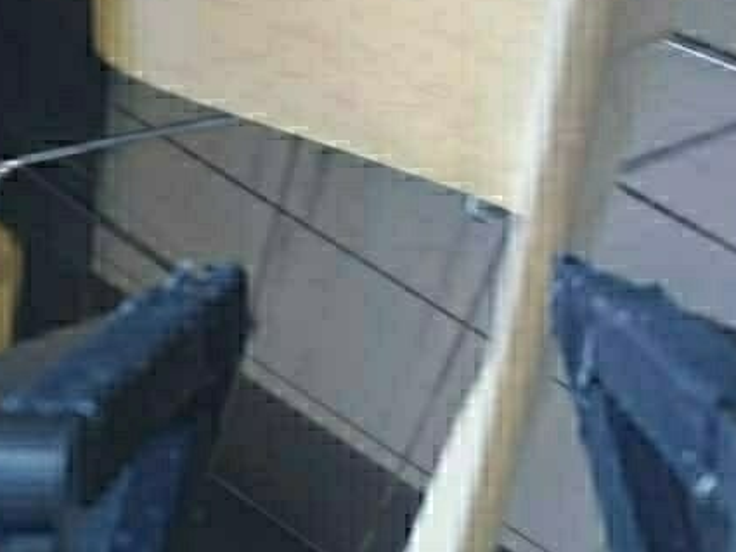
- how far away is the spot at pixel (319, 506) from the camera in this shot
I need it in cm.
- 166.0 cm
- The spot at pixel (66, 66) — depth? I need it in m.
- 1.426 m
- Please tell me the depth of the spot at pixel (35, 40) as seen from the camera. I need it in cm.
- 143.0 cm
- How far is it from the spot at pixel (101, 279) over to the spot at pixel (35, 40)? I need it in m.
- 0.366 m
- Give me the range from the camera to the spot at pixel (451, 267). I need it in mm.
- 1279 mm
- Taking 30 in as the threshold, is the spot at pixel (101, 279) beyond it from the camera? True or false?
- True
